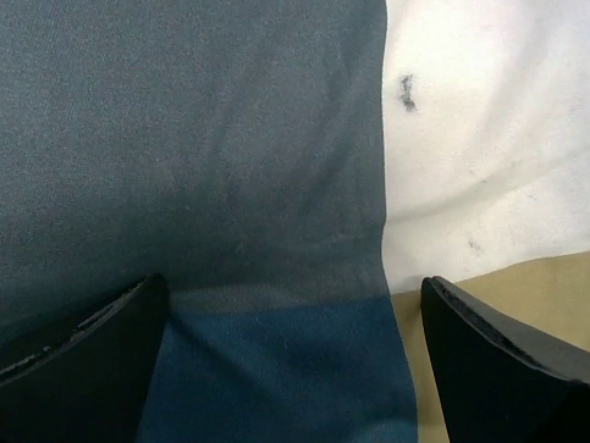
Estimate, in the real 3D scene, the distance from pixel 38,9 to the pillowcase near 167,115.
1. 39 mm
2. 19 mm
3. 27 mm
1.
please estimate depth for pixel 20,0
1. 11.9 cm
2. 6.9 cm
1.
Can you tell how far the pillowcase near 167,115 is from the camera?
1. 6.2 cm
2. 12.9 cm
2.
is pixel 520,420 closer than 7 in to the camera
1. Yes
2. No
1.
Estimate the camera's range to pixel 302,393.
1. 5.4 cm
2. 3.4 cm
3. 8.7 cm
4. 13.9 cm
4.
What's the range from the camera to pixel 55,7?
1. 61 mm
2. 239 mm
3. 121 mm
3.
